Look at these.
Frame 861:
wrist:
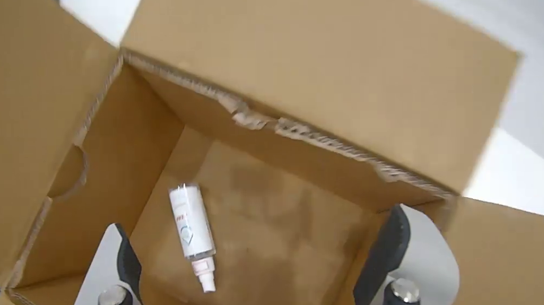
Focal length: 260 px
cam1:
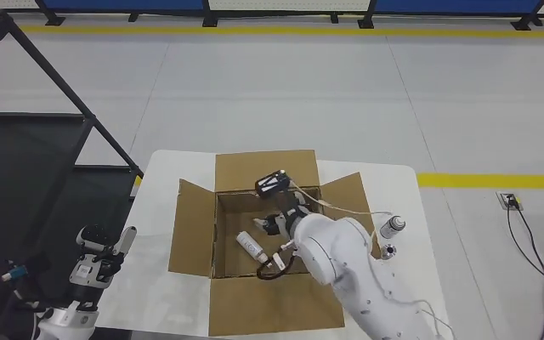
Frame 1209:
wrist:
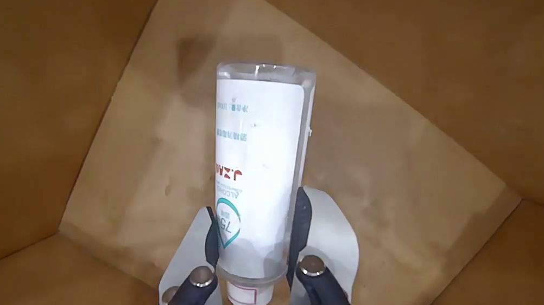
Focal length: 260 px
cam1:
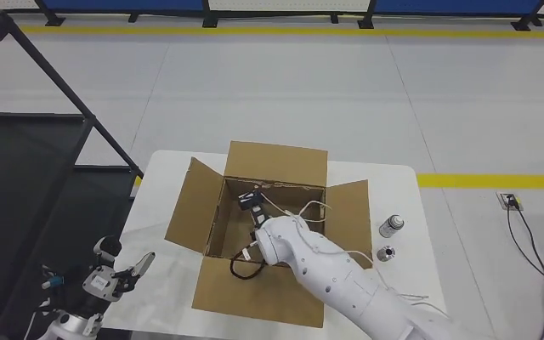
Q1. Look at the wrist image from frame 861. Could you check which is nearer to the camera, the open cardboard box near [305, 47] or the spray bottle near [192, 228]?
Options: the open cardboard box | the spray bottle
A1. the open cardboard box

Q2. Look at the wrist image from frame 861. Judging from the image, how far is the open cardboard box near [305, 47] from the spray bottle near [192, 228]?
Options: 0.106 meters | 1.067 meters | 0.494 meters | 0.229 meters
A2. 0.229 meters

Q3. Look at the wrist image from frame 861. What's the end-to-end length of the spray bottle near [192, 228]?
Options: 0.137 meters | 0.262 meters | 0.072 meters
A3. 0.137 meters

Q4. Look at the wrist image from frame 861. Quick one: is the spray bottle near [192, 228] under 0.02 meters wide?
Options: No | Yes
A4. No

